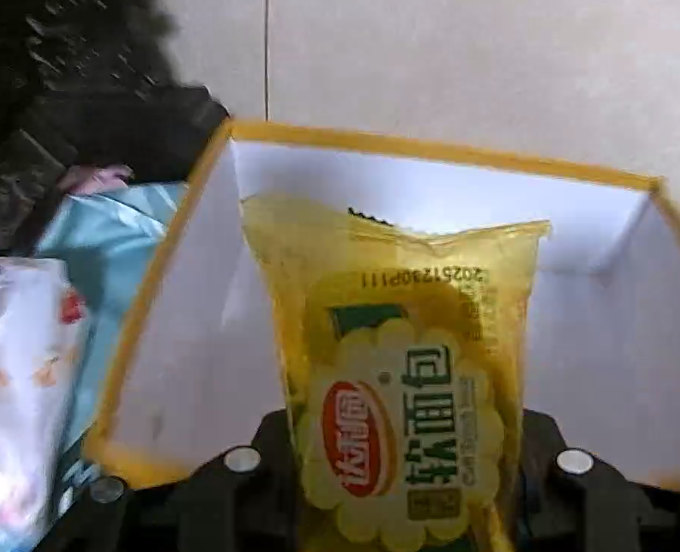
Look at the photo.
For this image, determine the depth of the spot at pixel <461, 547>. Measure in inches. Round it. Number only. 3
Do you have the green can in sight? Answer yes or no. no
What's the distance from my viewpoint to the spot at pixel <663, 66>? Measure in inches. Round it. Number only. 12
